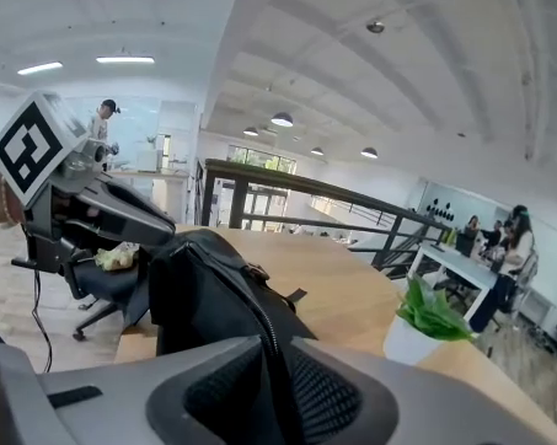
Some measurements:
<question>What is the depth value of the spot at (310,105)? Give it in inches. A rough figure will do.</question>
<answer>~196 inches.</answer>
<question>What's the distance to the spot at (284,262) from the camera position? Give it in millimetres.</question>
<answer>~578 millimetres.</answer>
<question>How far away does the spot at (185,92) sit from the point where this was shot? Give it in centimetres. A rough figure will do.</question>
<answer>~388 centimetres.</answer>
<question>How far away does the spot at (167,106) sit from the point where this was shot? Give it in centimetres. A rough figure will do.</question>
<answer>~394 centimetres.</answer>
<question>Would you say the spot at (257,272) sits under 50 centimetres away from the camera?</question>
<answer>Yes.</answer>
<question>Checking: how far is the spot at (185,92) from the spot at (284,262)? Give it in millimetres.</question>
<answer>~5235 millimetres.</answer>
